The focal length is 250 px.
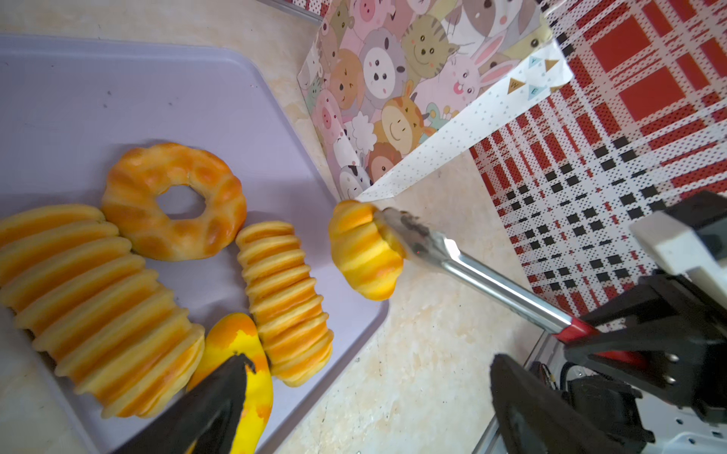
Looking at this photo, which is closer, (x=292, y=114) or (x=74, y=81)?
(x=74, y=81)

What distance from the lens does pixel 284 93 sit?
37.0 cm

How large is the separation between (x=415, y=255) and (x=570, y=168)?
61.3 centimetres

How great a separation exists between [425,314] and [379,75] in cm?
30.8

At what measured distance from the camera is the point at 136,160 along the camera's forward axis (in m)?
0.210

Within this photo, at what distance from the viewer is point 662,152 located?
19.69 inches

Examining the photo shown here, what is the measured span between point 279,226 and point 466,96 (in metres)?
0.209

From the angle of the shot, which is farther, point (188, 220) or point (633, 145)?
point (633, 145)

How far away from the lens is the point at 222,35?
1.110 ft

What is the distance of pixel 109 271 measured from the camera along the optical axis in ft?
0.549

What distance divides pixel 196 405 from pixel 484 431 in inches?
17.58

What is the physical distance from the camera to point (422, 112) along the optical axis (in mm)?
258

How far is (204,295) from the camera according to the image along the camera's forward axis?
22.7 cm

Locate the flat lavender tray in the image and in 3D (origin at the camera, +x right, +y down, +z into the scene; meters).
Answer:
(118, 98), at (-0.236, -0.111, 0.241)

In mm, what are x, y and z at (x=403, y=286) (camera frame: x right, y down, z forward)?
(51, 87, 380)

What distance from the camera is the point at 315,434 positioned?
245 mm

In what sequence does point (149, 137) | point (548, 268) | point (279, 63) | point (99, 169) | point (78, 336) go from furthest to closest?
1. point (548, 268)
2. point (279, 63)
3. point (149, 137)
4. point (99, 169)
5. point (78, 336)

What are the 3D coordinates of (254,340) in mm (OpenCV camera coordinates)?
(-96, 90, 213)
